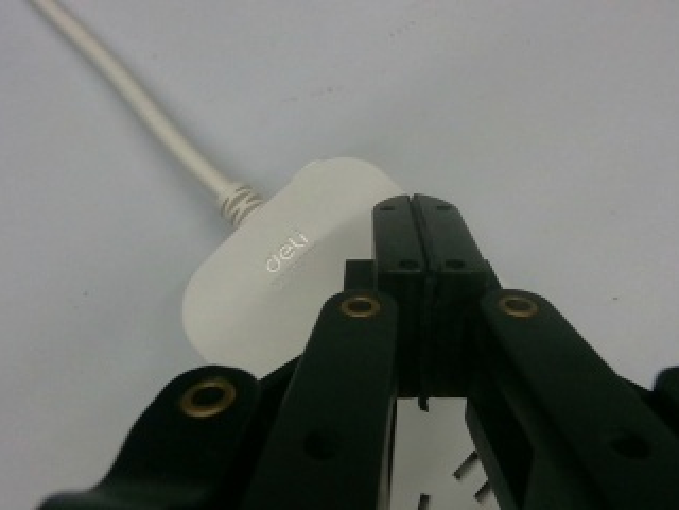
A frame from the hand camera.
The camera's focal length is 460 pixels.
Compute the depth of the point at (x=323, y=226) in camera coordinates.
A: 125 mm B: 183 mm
A
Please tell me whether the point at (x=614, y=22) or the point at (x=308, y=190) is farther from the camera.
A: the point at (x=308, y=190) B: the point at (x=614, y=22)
B
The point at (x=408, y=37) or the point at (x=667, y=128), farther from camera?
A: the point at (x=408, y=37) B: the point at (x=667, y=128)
A
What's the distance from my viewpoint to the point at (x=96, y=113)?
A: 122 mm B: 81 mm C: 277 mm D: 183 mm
D
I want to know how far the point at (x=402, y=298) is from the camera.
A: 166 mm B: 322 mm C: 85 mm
C
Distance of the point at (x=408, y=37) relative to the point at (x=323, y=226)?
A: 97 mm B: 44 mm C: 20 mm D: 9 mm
A
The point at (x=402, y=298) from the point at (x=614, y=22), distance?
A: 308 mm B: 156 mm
B
